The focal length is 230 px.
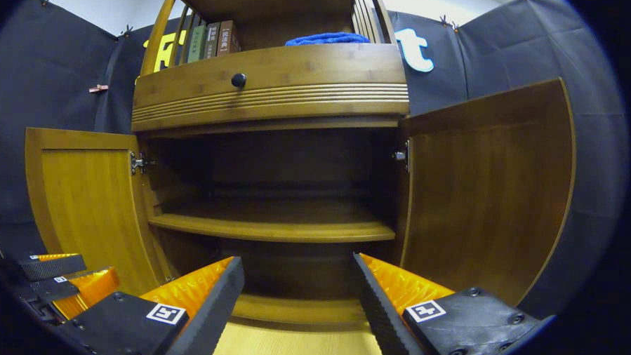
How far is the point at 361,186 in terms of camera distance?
0.845ft

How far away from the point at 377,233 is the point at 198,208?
6.28 inches

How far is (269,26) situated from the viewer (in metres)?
0.232

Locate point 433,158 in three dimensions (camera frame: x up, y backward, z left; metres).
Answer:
(0.008, -0.089, -0.052)

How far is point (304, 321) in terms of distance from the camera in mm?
168

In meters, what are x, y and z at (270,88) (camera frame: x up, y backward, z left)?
(0.056, -0.113, 0.024)

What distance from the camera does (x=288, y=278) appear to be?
0.799 feet

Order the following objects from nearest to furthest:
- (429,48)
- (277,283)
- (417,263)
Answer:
(417,263) < (277,283) < (429,48)

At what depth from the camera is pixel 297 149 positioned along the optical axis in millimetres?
255

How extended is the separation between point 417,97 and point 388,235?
27.7cm

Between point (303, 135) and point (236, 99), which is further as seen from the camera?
point (303, 135)

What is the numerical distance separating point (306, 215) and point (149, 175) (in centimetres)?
13.5

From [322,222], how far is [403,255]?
0.222ft

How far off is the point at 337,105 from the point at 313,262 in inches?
8.98

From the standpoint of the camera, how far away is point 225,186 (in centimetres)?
25.8

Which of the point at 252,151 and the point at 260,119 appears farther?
the point at 252,151

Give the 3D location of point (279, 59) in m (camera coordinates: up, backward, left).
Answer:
(0.077, -0.111, 0.019)

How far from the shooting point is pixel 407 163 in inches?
4.41

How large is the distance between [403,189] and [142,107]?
0.180m

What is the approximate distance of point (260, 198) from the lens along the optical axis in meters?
0.247

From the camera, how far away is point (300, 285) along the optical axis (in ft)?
0.748

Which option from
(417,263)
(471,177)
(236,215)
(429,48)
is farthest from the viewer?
(429,48)

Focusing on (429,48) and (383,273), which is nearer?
(383,273)
